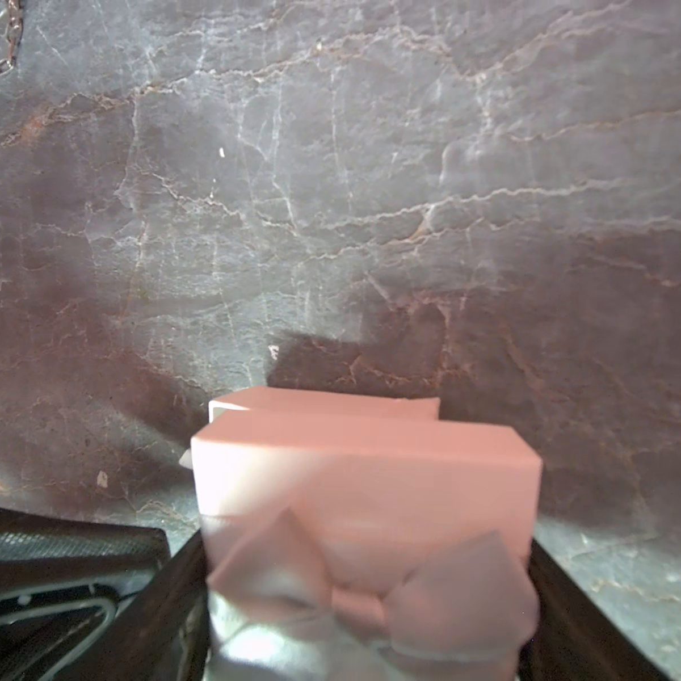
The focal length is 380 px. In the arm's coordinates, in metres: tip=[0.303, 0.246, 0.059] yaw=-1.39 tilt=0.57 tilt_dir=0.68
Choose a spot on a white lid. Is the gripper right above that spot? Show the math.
White lid: at (365, 470)
Where the gripper would land: (356, 551)
Gap right in the image ≈ 0.006 m
Gap up in the image ≈ 0.024 m
Image right, in the arm's axes = (cos(yaw), sin(yaw)) = (cos(-1.39), sin(-1.39)) = (0.180, -0.984)
Image up, in the arm's axes = (-sin(yaw), cos(yaw)) = (0.984, 0.180)
Move = gap right * image right + gap up * image up = 0.006 * (0.180, -0.984) + 0.024 * (0.984, 0.180) = (0.025, -0.002) m
Goal = tip + move = (0.303, 0.246) + (0.025, -0.002) = (0.328, 0.244) m
Distance to move = sqrt(0.025^2 + (-0.002)^2) = 0.025 m
Lined up (within 0.02 m)? 0.025 >= 0.02, so no
